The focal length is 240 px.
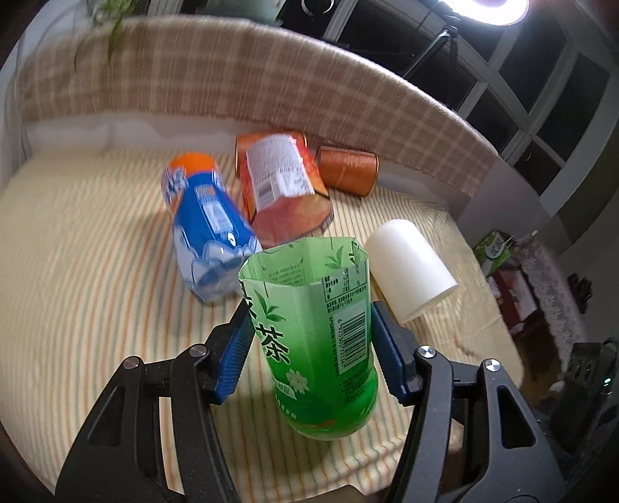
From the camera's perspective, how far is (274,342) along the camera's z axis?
0.310 ft

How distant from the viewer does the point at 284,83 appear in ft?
0.81

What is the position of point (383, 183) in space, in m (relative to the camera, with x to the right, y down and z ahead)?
(0.136, -0.113, 0.413)

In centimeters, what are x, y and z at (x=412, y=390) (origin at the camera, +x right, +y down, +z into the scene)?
(3.5, 4.9, 6.4)

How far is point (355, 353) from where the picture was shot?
3.88 inches

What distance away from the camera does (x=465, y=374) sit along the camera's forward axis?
0.07 metres

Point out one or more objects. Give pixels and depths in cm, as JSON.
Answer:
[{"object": "white paper cup", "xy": [408, 265], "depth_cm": 21.2}, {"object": "orange-label bottle-cup", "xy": [282, 190], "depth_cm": 19.0}, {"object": "blue bottle-cup", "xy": [207, 228], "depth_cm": 15.1}, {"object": "green tea-label cup", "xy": [313, 333], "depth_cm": 8.8}]

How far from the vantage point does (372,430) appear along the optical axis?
6.06 inches

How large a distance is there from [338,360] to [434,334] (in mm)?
214

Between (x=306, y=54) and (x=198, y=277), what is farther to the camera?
(x=306, y=54)

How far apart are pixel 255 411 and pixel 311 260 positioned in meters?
0.12

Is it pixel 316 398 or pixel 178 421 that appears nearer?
pixel 178 421

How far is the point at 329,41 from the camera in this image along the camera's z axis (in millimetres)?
376

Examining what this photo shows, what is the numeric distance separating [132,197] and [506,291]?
35.18 inches

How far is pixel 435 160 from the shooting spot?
380 millimetres

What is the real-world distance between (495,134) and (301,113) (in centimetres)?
174.8

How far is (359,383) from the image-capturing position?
10.5 centimetres

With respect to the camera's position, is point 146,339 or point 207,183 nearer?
point 146,339
